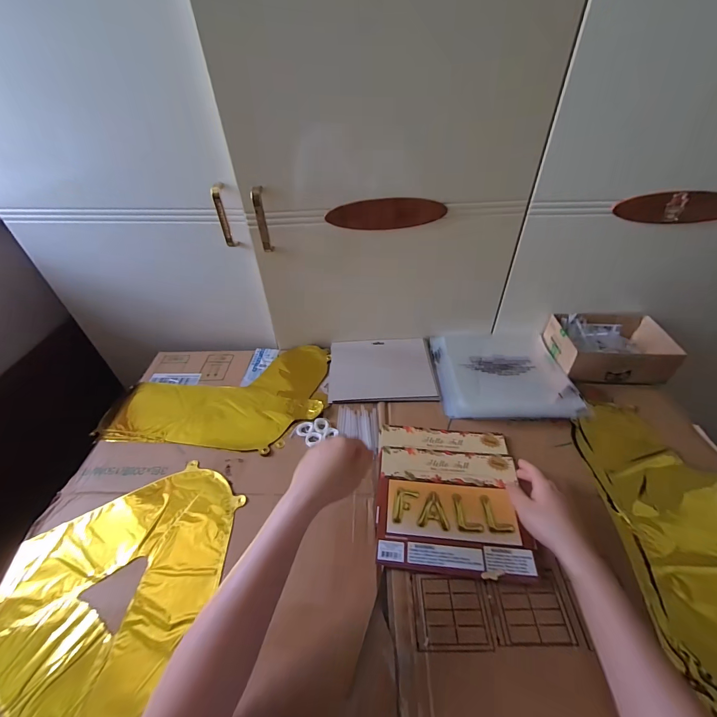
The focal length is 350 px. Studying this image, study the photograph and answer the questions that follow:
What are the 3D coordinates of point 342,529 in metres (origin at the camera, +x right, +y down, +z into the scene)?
(-0.022, 0.232, 0.470)

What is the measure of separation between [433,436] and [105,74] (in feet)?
4.377

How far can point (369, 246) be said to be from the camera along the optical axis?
0.665m

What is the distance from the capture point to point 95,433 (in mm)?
627

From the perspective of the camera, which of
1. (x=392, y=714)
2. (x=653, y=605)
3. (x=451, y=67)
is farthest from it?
(x=451, y=67)

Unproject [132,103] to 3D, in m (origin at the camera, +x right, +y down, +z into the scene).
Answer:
(-0.689, -0.778, 1.054)

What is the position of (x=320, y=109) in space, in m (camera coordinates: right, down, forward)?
(-0.064, -0.417, 0.579)

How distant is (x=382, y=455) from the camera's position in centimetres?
54.1

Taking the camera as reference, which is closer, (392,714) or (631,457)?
(392,714)

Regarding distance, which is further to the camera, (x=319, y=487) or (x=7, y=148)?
(x=7, y=148)

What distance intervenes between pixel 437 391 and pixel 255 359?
1.259 ft

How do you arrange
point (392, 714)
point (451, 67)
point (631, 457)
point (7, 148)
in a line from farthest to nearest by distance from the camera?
1. point (7, 148)
2. point (451, 67)
3. point (631, 457)
4. point (392, 714)

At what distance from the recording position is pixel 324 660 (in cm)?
37.6

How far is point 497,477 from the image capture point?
1.663 feet

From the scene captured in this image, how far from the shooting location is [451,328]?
745 millimetres

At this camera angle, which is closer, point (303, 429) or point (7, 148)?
point (303, 429)

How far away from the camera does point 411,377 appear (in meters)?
0.675

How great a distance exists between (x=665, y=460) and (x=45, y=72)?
1.538 m

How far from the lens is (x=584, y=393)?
0.631 metres

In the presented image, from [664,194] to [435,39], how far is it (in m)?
0.445

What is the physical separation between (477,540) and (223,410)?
458mm

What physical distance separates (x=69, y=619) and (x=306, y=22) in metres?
0.857

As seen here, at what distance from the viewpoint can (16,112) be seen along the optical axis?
31.29 inches
